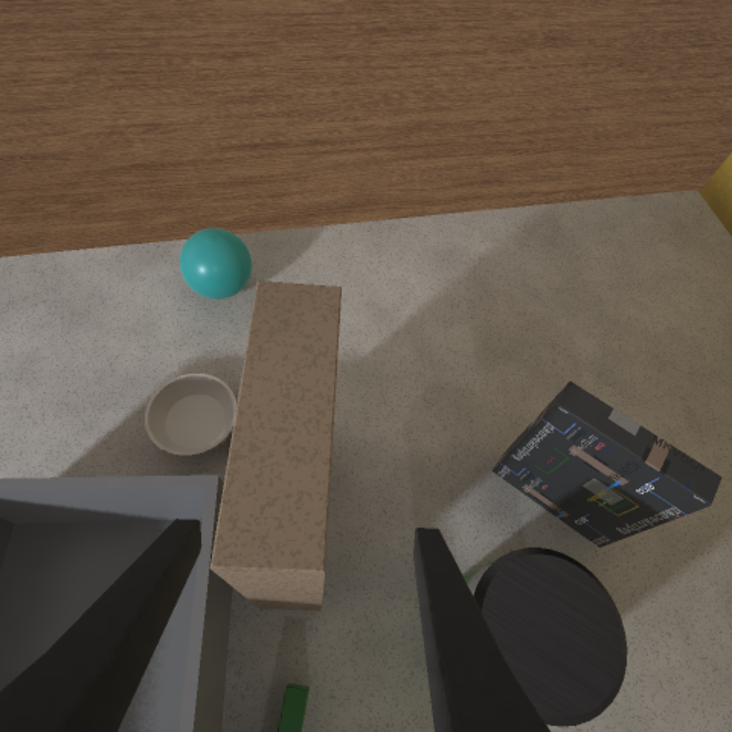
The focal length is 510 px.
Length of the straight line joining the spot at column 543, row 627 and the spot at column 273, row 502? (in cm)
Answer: 14.4
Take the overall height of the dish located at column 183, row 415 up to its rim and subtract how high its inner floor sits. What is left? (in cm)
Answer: 1.5
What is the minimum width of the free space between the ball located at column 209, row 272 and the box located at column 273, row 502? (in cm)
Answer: 11.8
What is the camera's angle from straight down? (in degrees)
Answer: 30
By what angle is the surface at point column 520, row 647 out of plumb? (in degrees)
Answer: 90
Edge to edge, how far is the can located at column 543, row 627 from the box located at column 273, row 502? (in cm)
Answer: 7.0
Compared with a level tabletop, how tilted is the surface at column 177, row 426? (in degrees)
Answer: 0
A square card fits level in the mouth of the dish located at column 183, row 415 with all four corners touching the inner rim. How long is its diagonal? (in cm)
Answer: 6.1
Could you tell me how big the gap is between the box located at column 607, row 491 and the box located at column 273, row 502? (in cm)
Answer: 12.3
